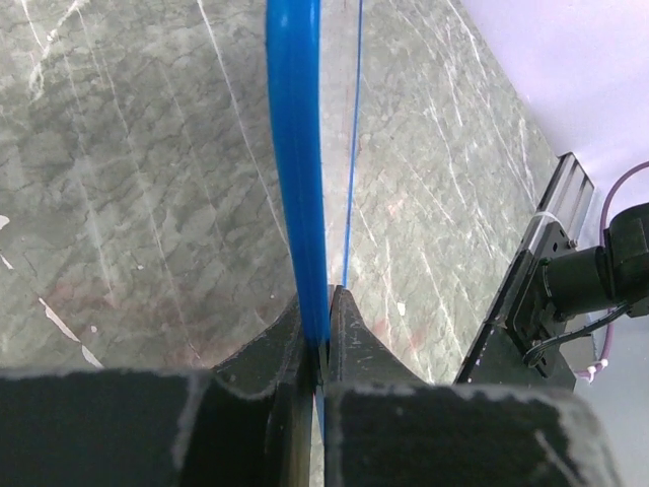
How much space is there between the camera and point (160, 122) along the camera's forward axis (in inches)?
10.15

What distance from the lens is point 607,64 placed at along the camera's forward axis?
0.552 metres

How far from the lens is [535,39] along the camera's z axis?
57.6 centimetres

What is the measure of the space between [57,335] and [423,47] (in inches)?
17.33

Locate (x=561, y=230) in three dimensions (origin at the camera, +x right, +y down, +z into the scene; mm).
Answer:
(287, -15, 515)

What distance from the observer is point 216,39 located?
30.2 centimetres

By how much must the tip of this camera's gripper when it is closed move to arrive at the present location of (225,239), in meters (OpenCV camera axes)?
(-0.058, -0.020, 0.109)

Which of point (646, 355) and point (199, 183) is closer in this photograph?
point (199, 183)

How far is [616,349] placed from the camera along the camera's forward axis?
1.711 feet

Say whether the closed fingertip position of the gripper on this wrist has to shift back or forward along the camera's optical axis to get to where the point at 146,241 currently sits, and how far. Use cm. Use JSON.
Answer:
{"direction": "forward", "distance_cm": 8.2}

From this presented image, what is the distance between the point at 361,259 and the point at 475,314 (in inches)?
5.17

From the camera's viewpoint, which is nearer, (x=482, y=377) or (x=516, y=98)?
(x=482, y=377)

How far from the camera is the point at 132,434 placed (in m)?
0.032

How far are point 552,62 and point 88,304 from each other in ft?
2.061

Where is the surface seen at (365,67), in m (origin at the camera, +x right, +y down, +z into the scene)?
(0.038, -0.160, 0.396)

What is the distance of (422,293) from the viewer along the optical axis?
0.345 m

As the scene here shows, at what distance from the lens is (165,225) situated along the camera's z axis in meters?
0.240

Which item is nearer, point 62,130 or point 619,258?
point 62,130

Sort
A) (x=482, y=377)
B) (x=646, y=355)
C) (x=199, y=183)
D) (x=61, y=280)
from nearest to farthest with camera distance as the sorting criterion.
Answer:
1. (x=61, y=280)
2. (x=199, y=183)
3. (x=482, y=377)
4. (x=646, y=355)

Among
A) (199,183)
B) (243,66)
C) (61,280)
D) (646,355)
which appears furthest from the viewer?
(646,355)

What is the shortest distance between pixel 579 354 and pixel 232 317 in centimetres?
39.4

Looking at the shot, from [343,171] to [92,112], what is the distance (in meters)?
0.169

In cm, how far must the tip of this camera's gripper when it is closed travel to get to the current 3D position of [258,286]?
11.9

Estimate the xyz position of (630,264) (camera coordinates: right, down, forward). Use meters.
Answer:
(0.258, 0.017, 0.353)

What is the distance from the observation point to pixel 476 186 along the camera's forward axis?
0.446 metres

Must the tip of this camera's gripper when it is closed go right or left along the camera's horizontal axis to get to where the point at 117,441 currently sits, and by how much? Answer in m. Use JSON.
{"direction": "left", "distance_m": 0.016}

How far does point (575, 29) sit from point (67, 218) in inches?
24.43
